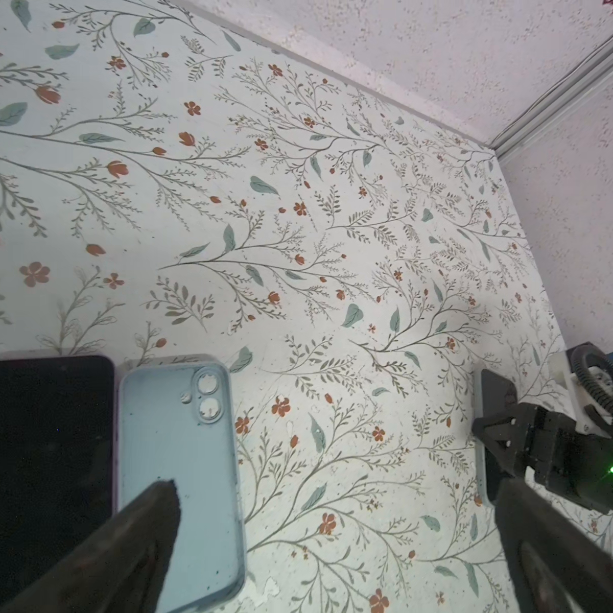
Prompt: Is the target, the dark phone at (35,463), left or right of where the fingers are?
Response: Measured against the claw, the dark phone at (35,463) lies left.

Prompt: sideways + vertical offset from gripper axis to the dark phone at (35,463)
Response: The in-plane displacement from the gripper axis to the dark phone at (35,463) amounts to 6.8 inches left and 3.1 inches down.

